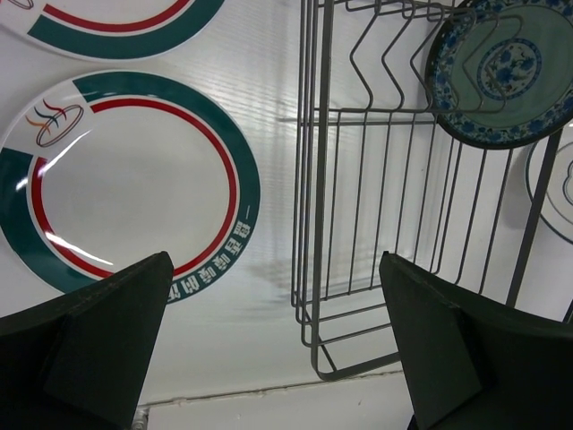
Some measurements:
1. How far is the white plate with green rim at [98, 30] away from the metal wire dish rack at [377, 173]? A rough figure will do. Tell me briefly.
About 0.29 m.
